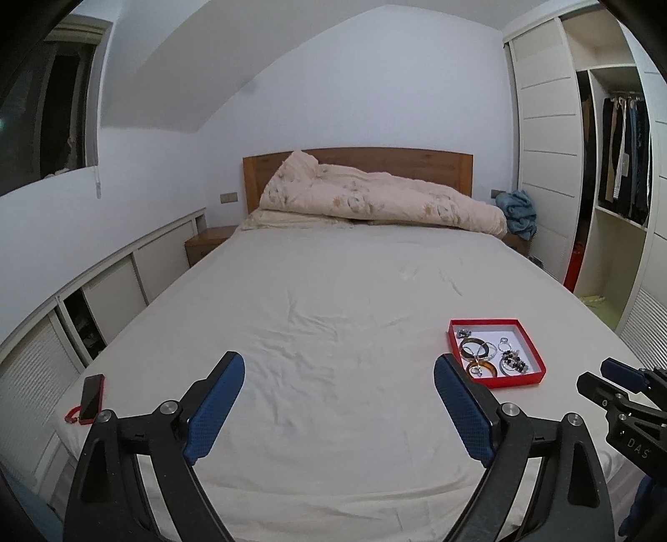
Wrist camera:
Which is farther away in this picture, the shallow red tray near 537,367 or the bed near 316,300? The bed.
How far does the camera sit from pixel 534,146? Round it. 1.4 m.
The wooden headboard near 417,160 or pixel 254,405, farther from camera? The wooden headboard near 417,160.
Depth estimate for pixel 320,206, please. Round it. 1.5 m.
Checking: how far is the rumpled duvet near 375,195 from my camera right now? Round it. 1.5 m.
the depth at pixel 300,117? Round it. 1.7 m.
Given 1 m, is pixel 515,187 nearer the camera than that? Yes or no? No.
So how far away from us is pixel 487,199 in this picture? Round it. 1.9 m.
